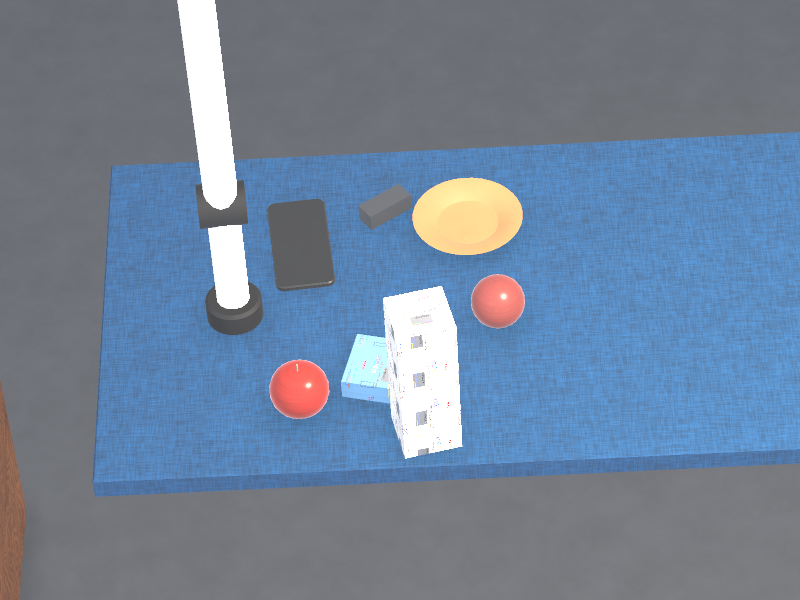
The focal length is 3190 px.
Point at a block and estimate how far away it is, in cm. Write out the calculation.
Position in the image: (385, 206)
Edge pixels: (361, 219), (408, 193)
Size in the image = √((408 - 361)² + (219 - 193)²) = 54 px
Real size ≈ 7.0 cm
Depth = focal length × real size / size in the image = 3190 × 7.0 / 54 = 413.5 cm
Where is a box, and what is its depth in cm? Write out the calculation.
Position in the image: (367, 370)
Edge pixels: (347, 365), (387, 370)
Size in the image = √((387 - 347)² + (370 - 365)²) = 40 px
Real size ≈ 4.9 cm
Depth = focal length × real size / size in the image = 3190 × 4.9 / 40 = 390.8 cm
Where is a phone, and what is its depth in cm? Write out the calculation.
Position in the image: (300, 245)
Edge pixels: (272, 248), (329, 241)
Size in the image = √((329 - 272)² + (248 - 241)²) = 57 px
Real size ≈ 7.2 cm
Depth = focal length × real size / size in the image = 3190 × 7.2 / 57 = 402.9 cm
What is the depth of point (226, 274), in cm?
389.6
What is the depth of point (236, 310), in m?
3.94
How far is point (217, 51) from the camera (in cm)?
359.2
